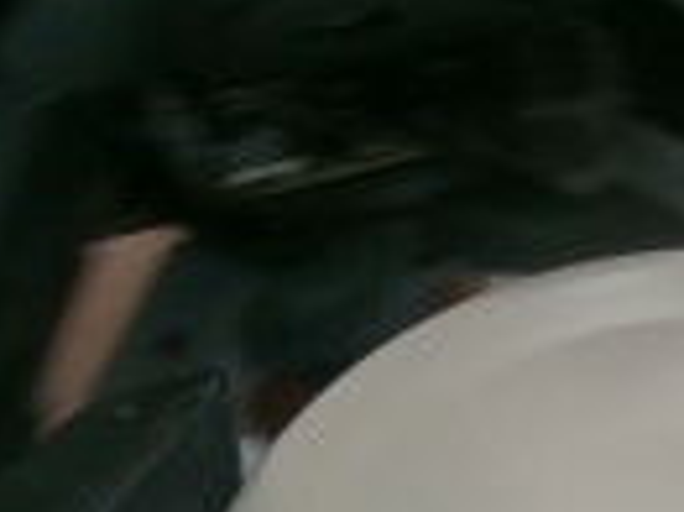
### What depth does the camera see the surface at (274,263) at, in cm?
12.1 cm

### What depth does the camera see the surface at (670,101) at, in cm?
13.7 cm

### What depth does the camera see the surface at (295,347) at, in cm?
12.2 cm

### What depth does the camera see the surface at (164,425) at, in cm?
8.5 cm

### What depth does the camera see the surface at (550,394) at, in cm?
8.4 cm

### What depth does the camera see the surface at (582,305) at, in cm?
8.9 cm

